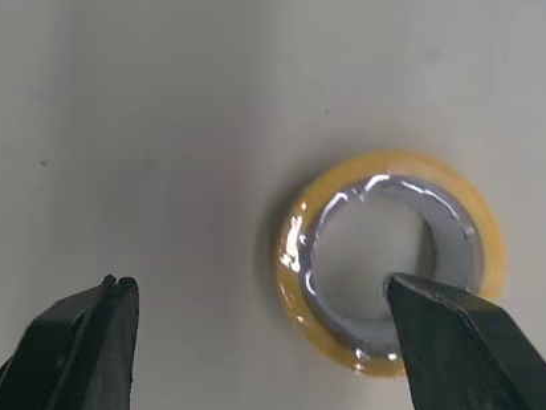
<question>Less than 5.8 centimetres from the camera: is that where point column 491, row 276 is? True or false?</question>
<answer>False</answer>
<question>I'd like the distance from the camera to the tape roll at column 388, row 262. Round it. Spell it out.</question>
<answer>Eleven centimetres</answer>
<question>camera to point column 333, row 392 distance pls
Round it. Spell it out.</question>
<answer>Eleven centimetres</answer>
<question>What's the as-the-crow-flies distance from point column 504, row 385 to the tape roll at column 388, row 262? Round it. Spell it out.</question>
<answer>Five centimetres</answer>
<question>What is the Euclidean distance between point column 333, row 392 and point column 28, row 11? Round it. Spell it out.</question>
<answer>Ten centimetres</answer>
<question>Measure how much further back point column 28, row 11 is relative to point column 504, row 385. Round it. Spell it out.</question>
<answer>Four centimetres</answer>
